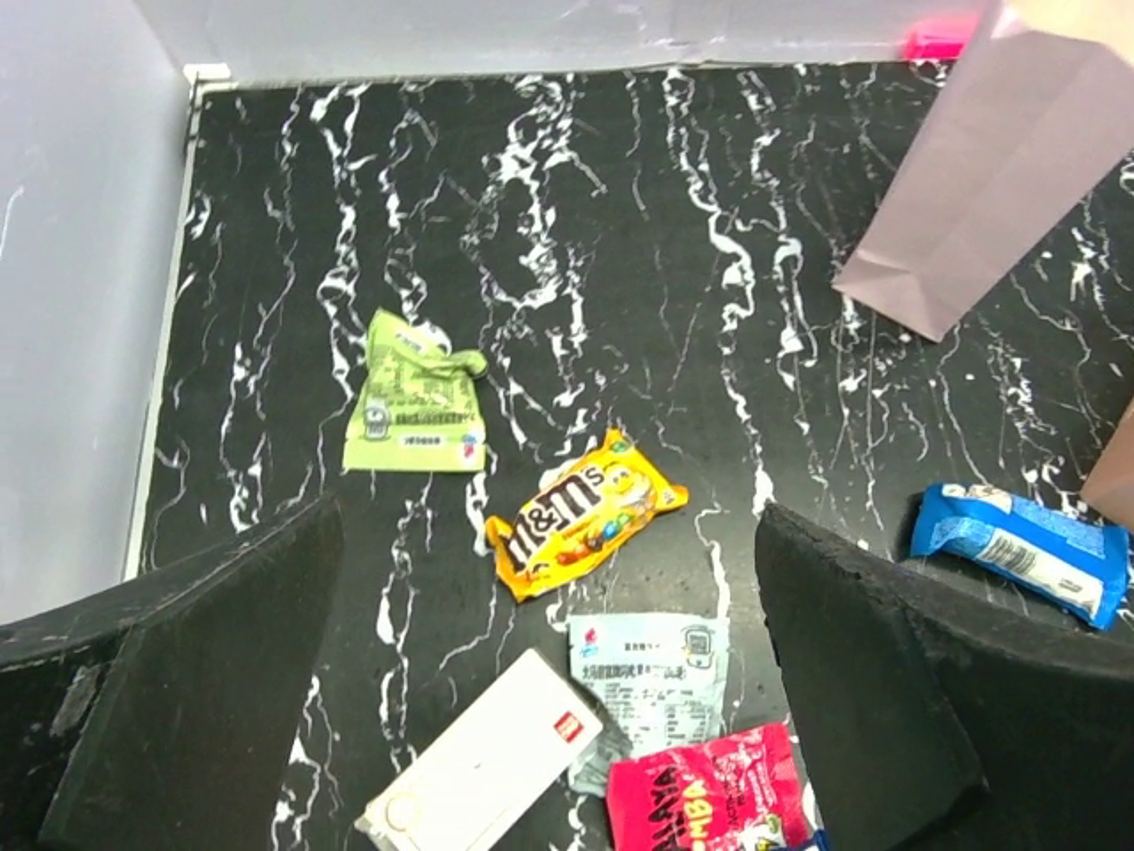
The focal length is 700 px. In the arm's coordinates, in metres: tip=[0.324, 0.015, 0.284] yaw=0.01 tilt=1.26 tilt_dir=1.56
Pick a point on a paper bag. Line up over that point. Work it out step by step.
Paper bag: at (1030, 123)
Spot straight below the gripper: (535, 641)
Error right in the image ≈ 0.231 m
Error up in the image ≈ 0.221 m
Image right, in the arm's axes = (cos(yaw), sin(yaw)) = (cos(0.01), sin(0.01)) = (1.000, 0.010)
Image up, in the arm's axes = (-sin(yaw), cos(yaw)) = (-0.010, 1.000)
Move = error right * image right + error up * image up = 0.231 * (1.000, 0.010) + 0.221 * (-0.010, 1.000) = (0.229, 0.223) m
Target = tip + move = (0.324, 0.015) + (0.229, 0.223) = (0.553, 0.238) m
Length of the move = sqrt(0.229^2 + 0.223^2) = 0.320 m
Lined up before the move (within 0.02 m)? 0.320 >= 0.02, so no
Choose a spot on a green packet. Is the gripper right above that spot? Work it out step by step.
Green packet: at (415, 421)
Spot straight below the gripper: (535, 641)
Error right in the image ≈ -0.077 m
Error up in the image ≈ 0.131 m
Image right, in the arm's axes = (cos(yaw), sin(yaw)) = (cos(0.01), sin(0.01)) = (1.000, 0.010)
Image up, in the arm's axes = (-sin(yaw), cos(yaw)) = (-0.010, 1.000)
Move = error right * image right + error up * image up = -0.077 * (1.000, 0.010) + 0.131 * (-0.010, 1.000) = (-0.078, 0.130) m
Target = tip + move = (0.324, 0.015) + (-0.078, 0.130) = (0.246, 0.145) m
Length of the move = sqrt((-0.078)^2 + 0.130^2) = 0.152 m
Lined up (within 0.02 m)? 0.152 >= 0.02, so no
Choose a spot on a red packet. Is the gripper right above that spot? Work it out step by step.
Red packet: at (727, 793)
Spot straight below the gripper: (535, 641)
Error right in the image ≈ 0.099 m
Error up in the image ≈ -0.077 m
Image right, in the arm's axes = (cos(yaw), sin(yaw)) = (cos(0.01), sin(0.01)) = (1.000, 0.010)
Image up, in the arm's axes = (-sin(yaw), cos(yaw)) = (-0.010, 1.000)
Move = error right * image right + error up * image up = 0.099 * (1.000, 0.010) + (-0.077) * (-0.010, 1.000) = (0.100, -0.076) m
Target = tip + move = (0.324, 0.015) + (0.100, -0.076) = (0.424, -0.061) m
Length of the move = sqrt(0.100^2 + (-0.076)^2) = 0.126 m
Lined up (within 0.02 m)? 0.126 >= 0.02, so no
